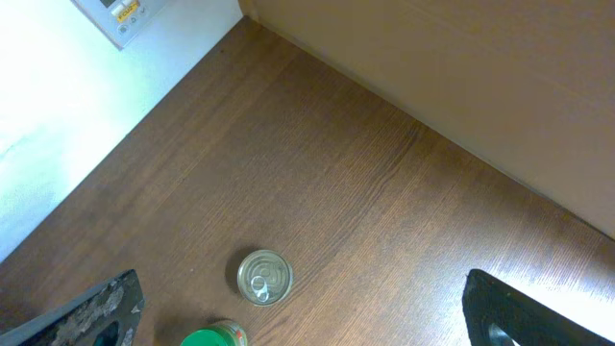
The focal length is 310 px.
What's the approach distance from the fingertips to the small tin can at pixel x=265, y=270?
268 millimeters.
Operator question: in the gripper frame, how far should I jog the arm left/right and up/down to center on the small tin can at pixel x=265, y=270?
Left: 57 millimeters and down: 237 millimeters.
